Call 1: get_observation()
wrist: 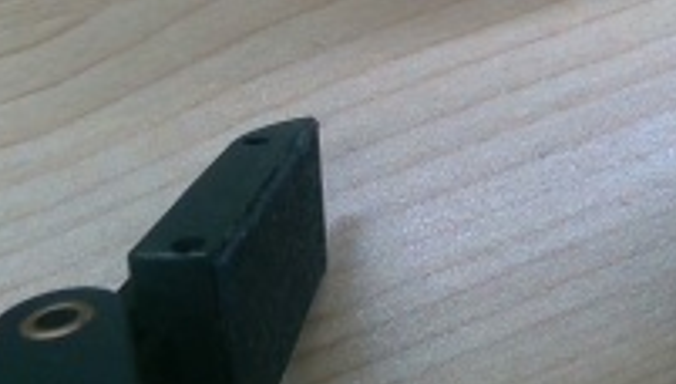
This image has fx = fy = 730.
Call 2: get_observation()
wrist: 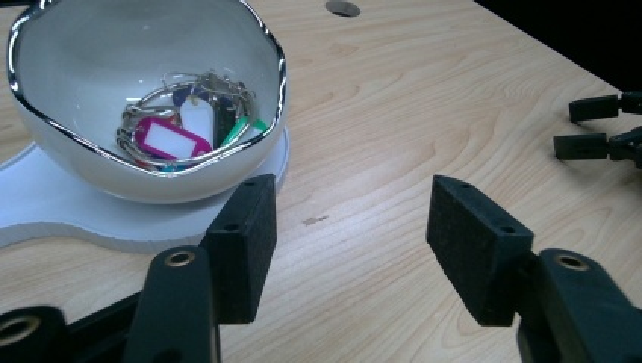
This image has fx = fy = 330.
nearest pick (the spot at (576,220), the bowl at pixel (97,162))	the bowl at pixel (97,162)
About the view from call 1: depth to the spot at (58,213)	12.1cm
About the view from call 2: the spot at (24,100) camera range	14.0cm
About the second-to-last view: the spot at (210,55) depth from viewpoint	12.9cm
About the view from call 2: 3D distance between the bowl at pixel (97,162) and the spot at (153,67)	11.1cm
